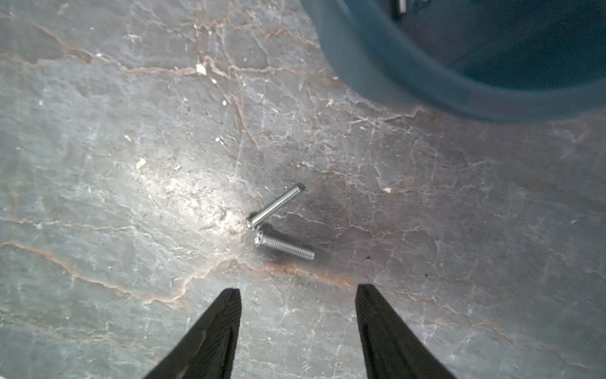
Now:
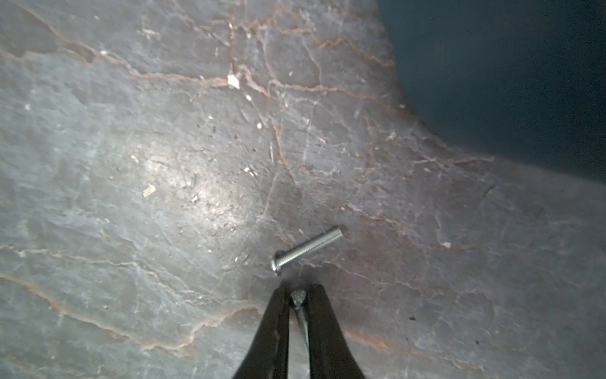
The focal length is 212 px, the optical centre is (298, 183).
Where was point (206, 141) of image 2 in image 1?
[183, 119]
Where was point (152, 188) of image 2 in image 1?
[143, 161]
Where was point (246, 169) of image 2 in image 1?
[217, 139]
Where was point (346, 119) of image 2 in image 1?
[292, 91]
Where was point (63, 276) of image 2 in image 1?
[73, 243]
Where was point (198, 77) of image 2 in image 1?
[173, 68]
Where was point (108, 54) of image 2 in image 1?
[102, 56]
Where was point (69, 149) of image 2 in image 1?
[75, 134]
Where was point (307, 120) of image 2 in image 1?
[261, 95]
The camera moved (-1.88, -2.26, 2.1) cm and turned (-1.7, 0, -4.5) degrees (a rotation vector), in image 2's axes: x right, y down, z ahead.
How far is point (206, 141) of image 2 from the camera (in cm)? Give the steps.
Same point in image 1: (183, 119)
Lens distortion: small
Corrected for the turn = (183, 119) rotated by (1.7, 0, 4.5) degrees = (188, 103)
Parallax in y = 103 - 141 = -38 px
Pixels from centre = 103 - 183 = -80 px
Depth = (focal length * move down - pixels from centre * move ahead) / parallax = (212 * (-2.26) - (-80) * 2.1) / (-38) = (-479.12 - (-168)) / (-38) = -311.12 / (-38) = 8.2 cm
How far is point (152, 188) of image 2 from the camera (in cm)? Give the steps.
Same point in image 1: (143, 161)
Lens distortion: small
Corrected for the turn = (143, 161) rotated by (1.7, 0, 4.5) degrees = (145, 142)
Parallax in y = 142 - 188 = -46 px
Pixels from centre = 142 - 183 = -41 px
Depth = (focal length * move down - pixels from centre * move ahead) / parallax = (212 * (-2.26) - (-41) * 2.1) / (-46) = (-479.12 - (-86.1)) / (-46) = -393.02 / (-46) = 8.5 cm
